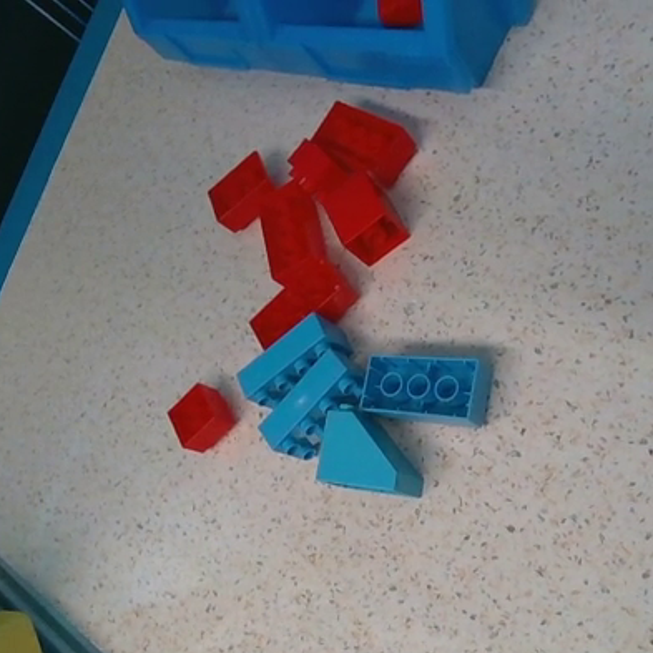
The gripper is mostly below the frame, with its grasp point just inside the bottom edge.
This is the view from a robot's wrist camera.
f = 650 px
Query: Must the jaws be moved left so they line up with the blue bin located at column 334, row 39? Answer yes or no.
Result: yes
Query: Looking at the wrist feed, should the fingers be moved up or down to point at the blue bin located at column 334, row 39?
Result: up
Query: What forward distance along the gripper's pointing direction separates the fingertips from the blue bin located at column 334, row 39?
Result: 37.4 centimeters
